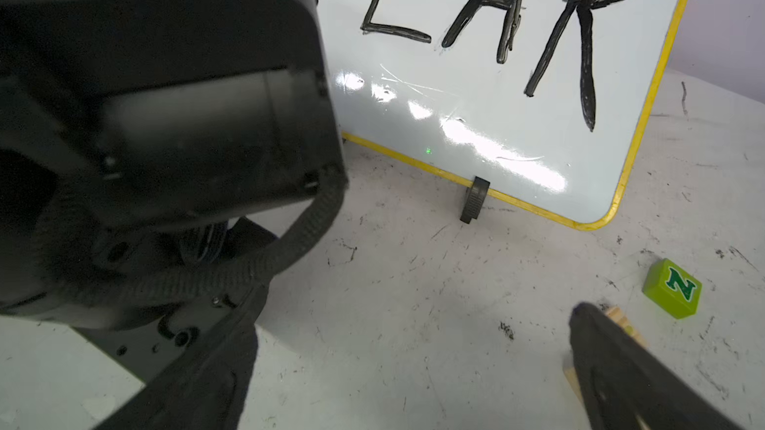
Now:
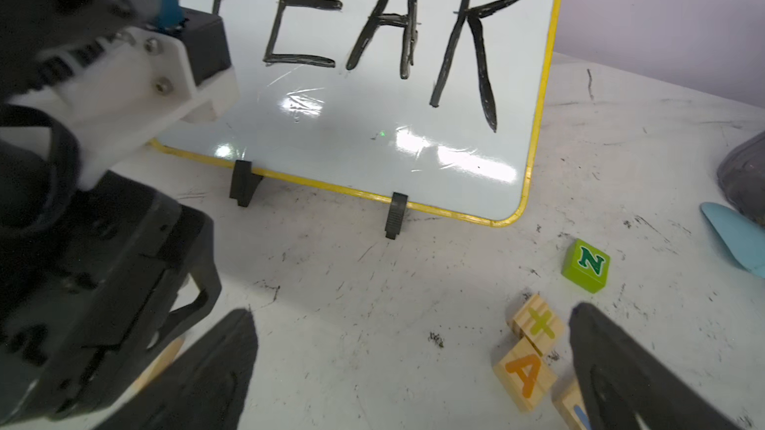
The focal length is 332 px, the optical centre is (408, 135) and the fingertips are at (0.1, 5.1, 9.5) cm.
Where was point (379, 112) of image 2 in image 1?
[470, 94]
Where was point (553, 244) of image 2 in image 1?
[634, 259]
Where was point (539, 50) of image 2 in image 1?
[654, 51]
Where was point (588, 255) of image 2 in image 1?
[677, 277]
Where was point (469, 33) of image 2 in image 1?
[577, 24]
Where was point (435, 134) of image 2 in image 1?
[525, 124]
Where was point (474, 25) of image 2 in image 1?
[584, 16]
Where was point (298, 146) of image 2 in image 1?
[383, 116]
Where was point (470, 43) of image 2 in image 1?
[576, 34]
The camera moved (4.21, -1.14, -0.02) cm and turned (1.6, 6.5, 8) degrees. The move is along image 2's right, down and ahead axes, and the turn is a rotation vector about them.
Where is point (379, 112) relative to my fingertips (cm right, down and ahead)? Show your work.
In image 1: (470, 94)
Lens distortion: small
With the camera's turn undone = (470, 94) rotated by (-1.6, -6.5, -8) degrees = (426, 98)
Shift in x = 426 - 379 = 47 px
Pixels from centre = 426 - 408 = 18 px
Depth = (focal length * move right - pixels from centre * move ahead) / shift = (332 * 4.21 - 18 * (-0.02)) / 47 = (1397.72 - (-0.36)) / 47 = 1398.08 / 47 = 29.7 cm
Right of the camera ~ -2.6 cm
Down from the camera ~ -1.9 cm
From the fingertips = (right, down, depth) - fingertips = (-2.6, -1.9, 29.7) - (0.1, 5.1, 9.5) = (-2.7, -7.0, 20.2) cm
Between the fingers? no
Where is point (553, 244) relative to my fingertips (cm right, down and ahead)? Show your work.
In image 1: (634, 259)
Lens distortion: small
With the camera's turn undone = (634, 259) rotated by (-1.6, -6.5, -8) degrees = (599, 232)
Shift in x = 599 - 553 = 46 px
Pixels from centre = 599 - 408 = 191 px
Depth = (focal length * move right - pixels from centre * move ahead) / shift = (332 * 4.21 - 191 * (-0.02)) / 46 = (1397.72 - (-3.82)) / 46 = 1401.54 / 46 = 30.5 cm
Right of the camera ~ 13.3 cm
Down from the camera ~ 9.3 cm
From the fingertips = (right, down, depth) - fingertips = (13.3, 9.3, 30.5) - (0.1, 5.1, 9.5) = (13.2, 4.2, 21.0) cm
Between the fingers? no
